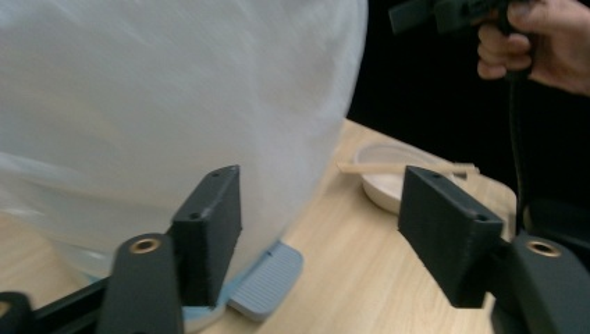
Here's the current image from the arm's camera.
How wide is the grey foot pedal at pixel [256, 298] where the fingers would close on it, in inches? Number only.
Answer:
1.3
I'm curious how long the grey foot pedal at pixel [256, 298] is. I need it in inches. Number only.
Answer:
2.7
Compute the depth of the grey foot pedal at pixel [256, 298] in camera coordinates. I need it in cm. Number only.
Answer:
22.6
